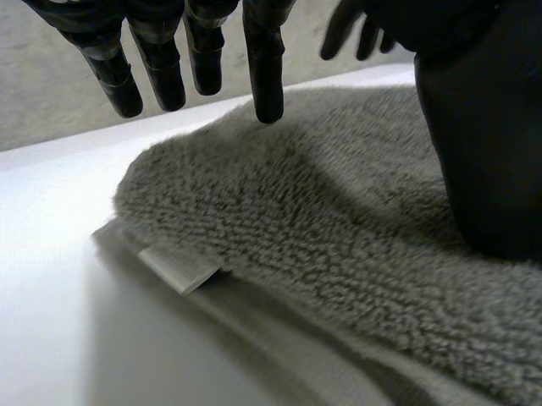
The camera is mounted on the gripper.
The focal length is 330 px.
- From the camera's point of view, which is nearer: pixel (31,58) or pixel (161,116)?
- Pixel (31,58).
- Can you tell how far pixel (71,95) is from the camera (millimetres)?
- 552 mm.
- From this vantage point, how far off is pixel (58,127) (millimetres)?
- 557 mm.
- So how far away from us is pixel (35,27) in this picture (millimetres)?
- 499 mm.
- Depth estimate for pixel (25,31), please. I need it in millimetres.
- 495 mm.
